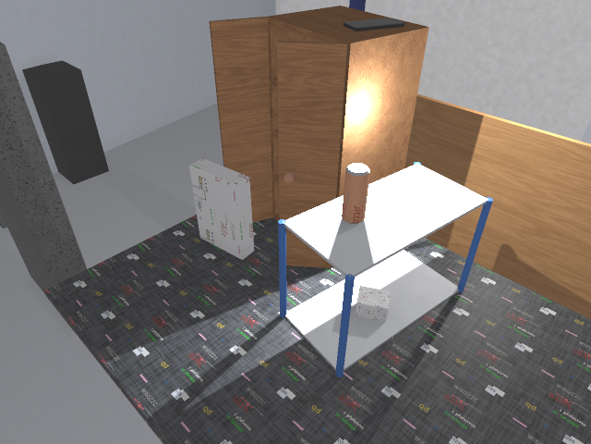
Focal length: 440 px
Q1. How much distance separates the camera from the phone seen at x=373, y=24? Reply in plain English.
A1. I'd estimate 108.6 cm.

Q2. what depth is the surface at x=295, y=246 at
Reply in plain English.
A2. It's about 131.8 cm away.

Q3. In this picture, how far from the camera is the surface at x=437, y=200? Reply in plain English.
A3. 109.5 cm, roughly.

Q4. What distance separates the surface at x=270, y=213 from the can seen at x=355, y=192? Reply in plain English.
A4. Just about 63.7 cm.

Q5. The surface at x=381, y=336: more than 75 cm from the lens or not? (Y/N)
A5. Y

Q6. The surface at x=412, y=317 is how far from the camera? Reply in plain English.
A6. 119.2 cm, roughly.

Q7. Which sits closer to the camera, the box seen at x=223, y=207 or the can seen at x=355, y=192, in this frame? Reply in plain English.
A7. The can is the nearer one.

